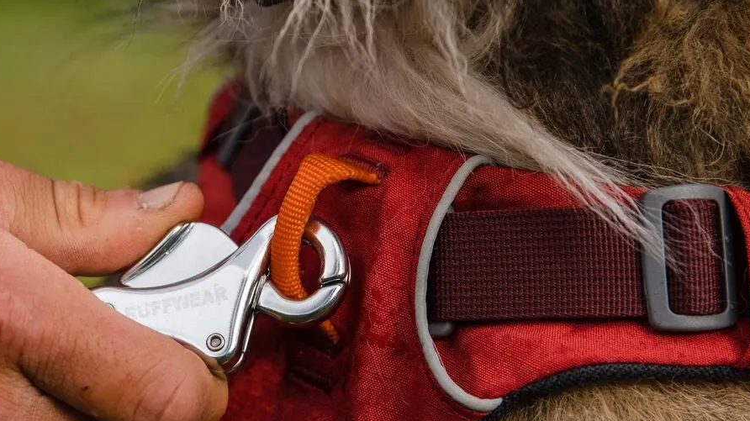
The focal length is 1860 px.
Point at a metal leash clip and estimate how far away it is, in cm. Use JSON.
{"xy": [222, 288], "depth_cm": 43.7}
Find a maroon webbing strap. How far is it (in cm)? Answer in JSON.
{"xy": [568, 267], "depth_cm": 42.2}
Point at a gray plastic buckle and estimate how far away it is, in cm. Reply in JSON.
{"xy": [663, 267], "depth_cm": 41.8}
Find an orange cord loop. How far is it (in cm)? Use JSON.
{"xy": [302, 216], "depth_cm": 43.4}
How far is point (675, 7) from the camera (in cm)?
43.9
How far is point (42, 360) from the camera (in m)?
0.422
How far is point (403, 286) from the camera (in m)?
0.427
